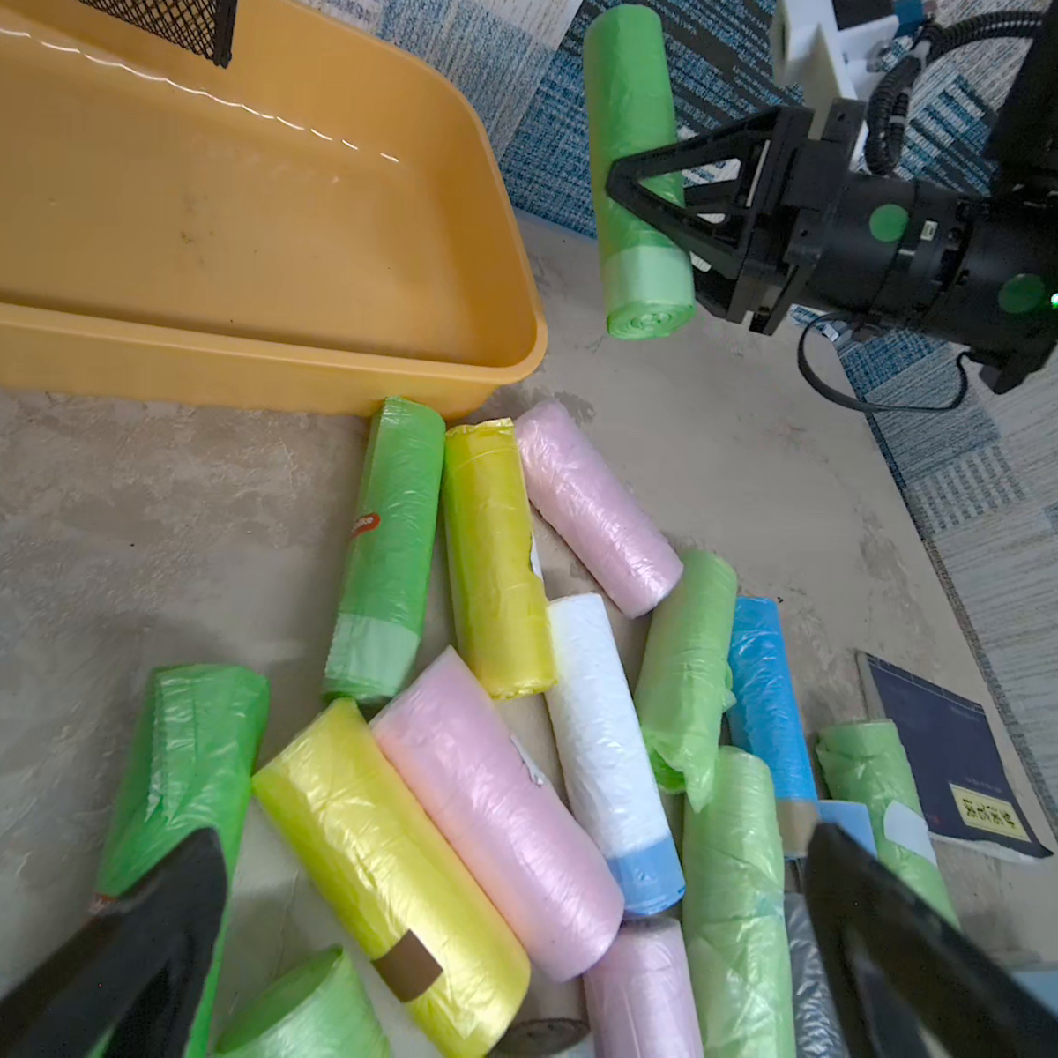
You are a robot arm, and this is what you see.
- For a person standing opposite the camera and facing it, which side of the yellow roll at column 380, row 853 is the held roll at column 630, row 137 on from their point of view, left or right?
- Left
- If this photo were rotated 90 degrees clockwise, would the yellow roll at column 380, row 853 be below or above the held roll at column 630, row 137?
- Above
